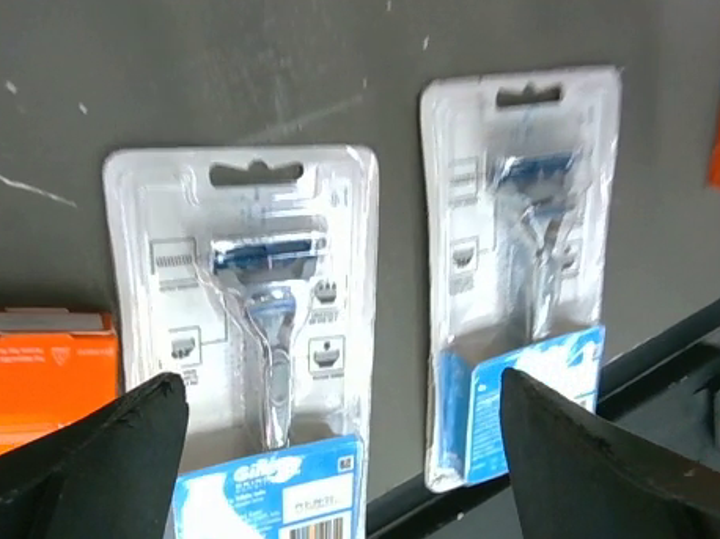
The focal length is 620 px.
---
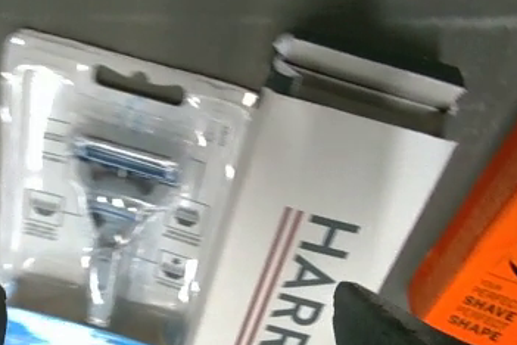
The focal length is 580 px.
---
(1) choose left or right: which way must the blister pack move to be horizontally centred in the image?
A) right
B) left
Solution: A
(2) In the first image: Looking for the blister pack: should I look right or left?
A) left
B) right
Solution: B
